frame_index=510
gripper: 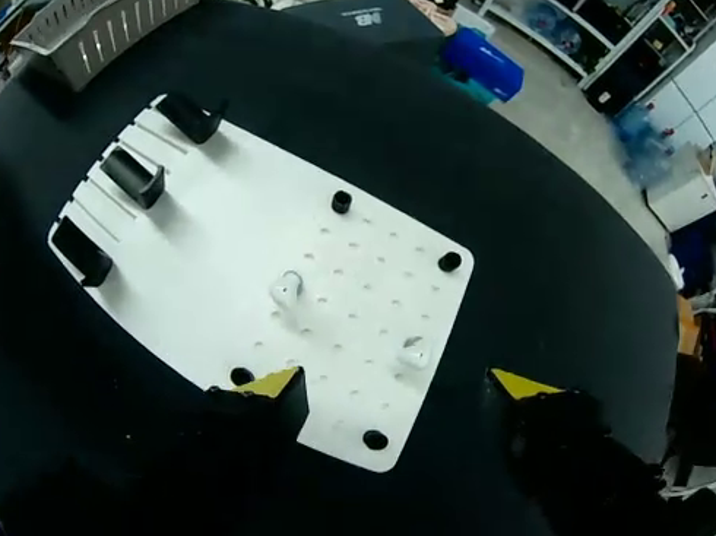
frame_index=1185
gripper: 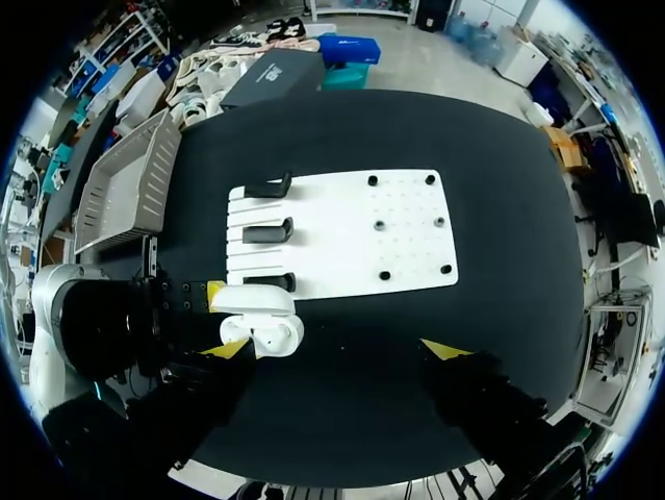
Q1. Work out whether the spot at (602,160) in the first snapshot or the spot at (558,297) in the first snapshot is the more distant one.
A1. The spot at (602,160) in the first snapshot

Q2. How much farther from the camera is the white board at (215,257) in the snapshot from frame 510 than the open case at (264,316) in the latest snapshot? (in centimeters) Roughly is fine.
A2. 6cm

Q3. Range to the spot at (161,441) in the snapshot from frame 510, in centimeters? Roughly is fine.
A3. ~14cm

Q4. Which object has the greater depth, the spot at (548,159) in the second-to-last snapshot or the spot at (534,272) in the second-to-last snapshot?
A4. The spot at (548,159) in the second-to-last snapshot

